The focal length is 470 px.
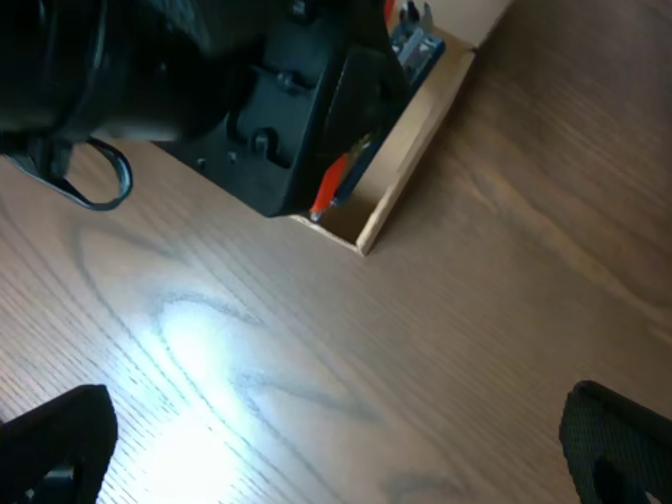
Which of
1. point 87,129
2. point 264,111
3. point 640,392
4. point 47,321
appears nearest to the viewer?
point 87,129

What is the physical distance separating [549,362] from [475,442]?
8.1cm

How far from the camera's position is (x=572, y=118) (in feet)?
1.175

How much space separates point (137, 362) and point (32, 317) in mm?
98

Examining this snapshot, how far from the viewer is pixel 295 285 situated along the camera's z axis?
37.0 cm

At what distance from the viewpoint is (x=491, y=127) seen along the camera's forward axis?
363 mm

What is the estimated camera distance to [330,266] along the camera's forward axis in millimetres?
368

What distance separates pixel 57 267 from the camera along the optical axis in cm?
38.7

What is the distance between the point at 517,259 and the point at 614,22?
0.652 feet

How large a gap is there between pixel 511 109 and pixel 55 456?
0.367 meters

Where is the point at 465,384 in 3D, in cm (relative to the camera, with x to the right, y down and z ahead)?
(9.7, 10.0, 35.6)

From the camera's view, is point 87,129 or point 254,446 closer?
point 87,129

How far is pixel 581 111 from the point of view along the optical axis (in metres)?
0.358

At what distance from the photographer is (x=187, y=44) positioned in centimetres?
10.2

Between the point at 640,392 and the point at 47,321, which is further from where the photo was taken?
the point at 47,321

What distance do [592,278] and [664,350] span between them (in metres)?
0.073

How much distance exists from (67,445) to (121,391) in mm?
332

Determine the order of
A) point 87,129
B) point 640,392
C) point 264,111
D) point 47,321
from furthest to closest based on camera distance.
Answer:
1. point 47,321
2. point 640,392
3. point 264,111
4. point 87,129

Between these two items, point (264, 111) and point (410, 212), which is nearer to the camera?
point (264, 111)

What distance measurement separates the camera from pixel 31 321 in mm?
387

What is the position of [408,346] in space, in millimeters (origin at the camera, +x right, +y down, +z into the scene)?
(55, 72, 361)

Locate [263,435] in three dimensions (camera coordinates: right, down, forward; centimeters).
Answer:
(-5.6, 14.2, 36.6)

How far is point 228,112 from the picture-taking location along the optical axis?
12.3cm
